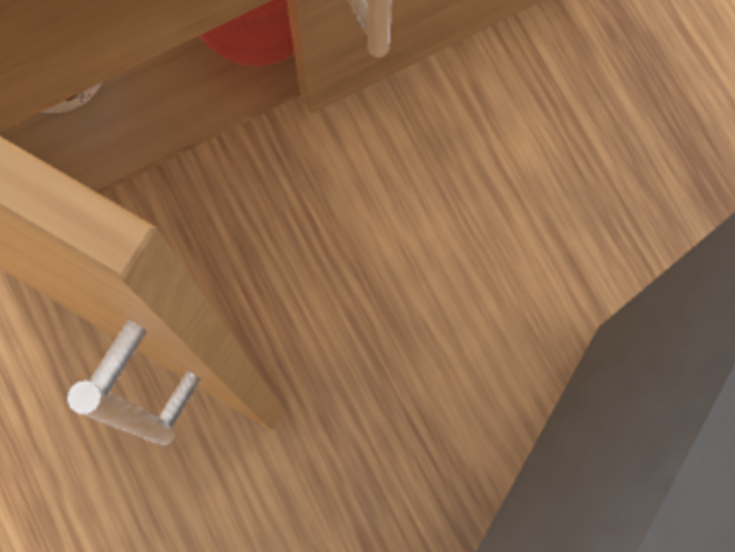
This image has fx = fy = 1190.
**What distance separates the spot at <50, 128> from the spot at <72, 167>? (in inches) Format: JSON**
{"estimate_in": 1.2}

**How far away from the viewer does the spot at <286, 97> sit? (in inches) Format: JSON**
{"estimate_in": 28.5}

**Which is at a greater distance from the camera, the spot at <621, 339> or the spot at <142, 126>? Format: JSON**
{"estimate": "spot at <142, 126>"}

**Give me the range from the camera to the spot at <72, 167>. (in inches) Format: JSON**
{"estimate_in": 28.1}

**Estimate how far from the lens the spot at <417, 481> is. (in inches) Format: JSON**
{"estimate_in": 26.9}

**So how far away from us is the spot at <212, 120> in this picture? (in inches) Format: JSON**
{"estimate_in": 28.3}

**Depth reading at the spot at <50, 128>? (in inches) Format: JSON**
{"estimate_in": 28.3}

